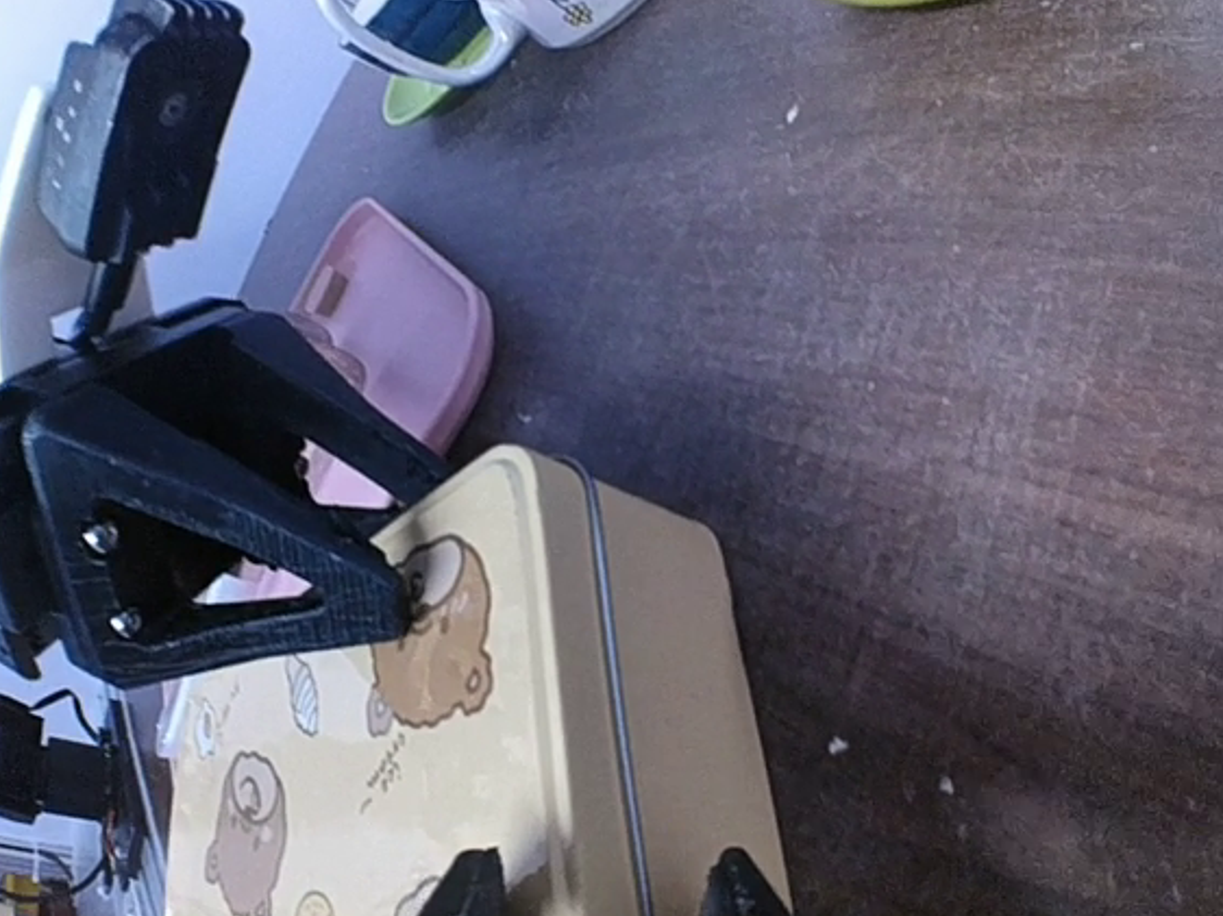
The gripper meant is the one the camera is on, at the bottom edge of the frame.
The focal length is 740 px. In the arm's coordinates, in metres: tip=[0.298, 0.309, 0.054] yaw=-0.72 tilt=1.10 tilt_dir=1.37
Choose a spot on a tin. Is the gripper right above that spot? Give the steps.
Tin: pixel (540, 732)
Going straight down, the gripper lands at: (604, 882)
Gap right in the image: about -0.002 m
Gap up in the image: about 0.021 m
Image right, in the arm's axes = (cos(yaw), sin(yaw)) = (cos(-0.72), sin(-0.72)) = (0.752, -0.659)
Image up, in the arm's axes = (-sin(yaw), cos(yaw)) = (0.659, 0.752)
Move = gap right * image right + gap up * image up = -0.002 * (0.752, -0.659) + 0.021 * (0.659, 0.752) = (0.012, 0.017) m
Goal = tip + move = (0.298, 0.309) + (0.012, 0.017) = (0.310, 0.326) m
Length of the move = sqrt(0.012^2 + 0.017^2) = 0.021 m
Lined up (within 0.02 m)? 0.021 >= 0.02, so no
